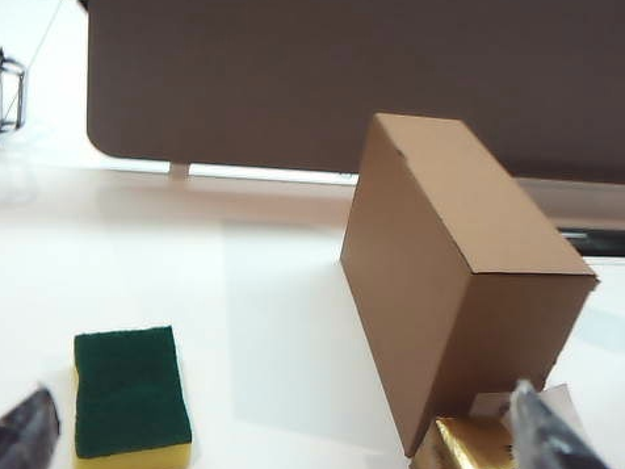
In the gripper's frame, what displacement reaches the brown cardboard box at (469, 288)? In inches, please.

right: 3 inches; down: 6 inches; forward: 9 inches

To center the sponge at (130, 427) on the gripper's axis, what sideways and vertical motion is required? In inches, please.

left: 5 inches; down: 10 inches

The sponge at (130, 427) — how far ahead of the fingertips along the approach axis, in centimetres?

19 centimetres

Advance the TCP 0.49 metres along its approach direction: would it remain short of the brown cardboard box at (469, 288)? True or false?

false

